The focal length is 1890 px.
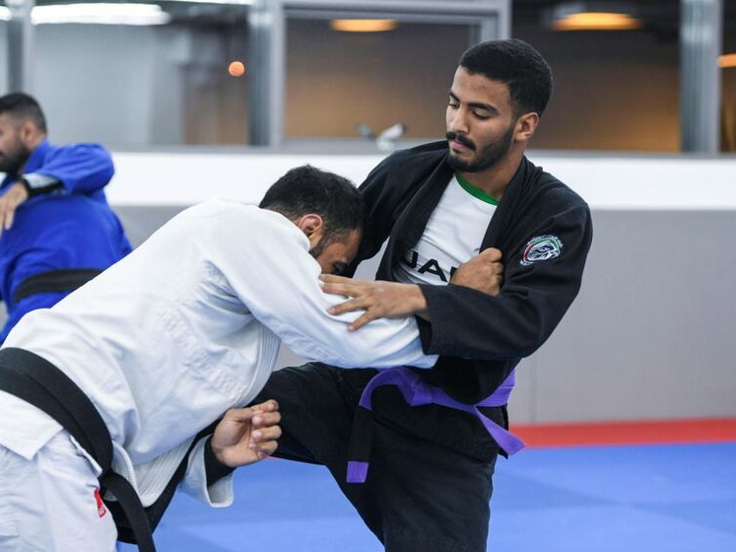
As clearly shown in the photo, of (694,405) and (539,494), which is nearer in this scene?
(539,494)

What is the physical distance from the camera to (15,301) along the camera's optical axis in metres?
6.40

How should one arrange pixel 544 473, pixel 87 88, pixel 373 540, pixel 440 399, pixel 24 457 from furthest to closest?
pixel 87 88 → pixel 544 473 → pixel 373 540 → pixel 440 399 → pixel 24 457

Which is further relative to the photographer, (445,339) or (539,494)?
(539,494)

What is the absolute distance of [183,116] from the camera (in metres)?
10.5

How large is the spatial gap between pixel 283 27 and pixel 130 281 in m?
7.44

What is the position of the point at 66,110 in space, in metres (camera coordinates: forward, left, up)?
(10.15, 1.62, 0.89)

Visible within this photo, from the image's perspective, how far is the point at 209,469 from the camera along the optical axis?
12.2 feet

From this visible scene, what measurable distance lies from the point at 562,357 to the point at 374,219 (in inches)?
249

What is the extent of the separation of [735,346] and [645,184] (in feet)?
3.55

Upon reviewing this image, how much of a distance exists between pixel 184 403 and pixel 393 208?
3.79 feet

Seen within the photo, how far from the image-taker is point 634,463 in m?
9.02

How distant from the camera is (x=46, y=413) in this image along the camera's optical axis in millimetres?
3091

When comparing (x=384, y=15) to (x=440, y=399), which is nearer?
(x=440, y=399)

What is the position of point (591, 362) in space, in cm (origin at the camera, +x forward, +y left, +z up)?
(1065, -126, -49)

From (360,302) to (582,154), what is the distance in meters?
7.71

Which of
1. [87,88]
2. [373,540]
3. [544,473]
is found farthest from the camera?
[87,88]

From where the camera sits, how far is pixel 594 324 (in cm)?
1064

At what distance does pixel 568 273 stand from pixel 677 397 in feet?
23.8

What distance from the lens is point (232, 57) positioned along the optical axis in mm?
10657

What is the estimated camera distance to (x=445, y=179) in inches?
169

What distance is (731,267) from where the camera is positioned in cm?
1100

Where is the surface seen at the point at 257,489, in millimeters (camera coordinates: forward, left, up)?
(8048, 470, -908)
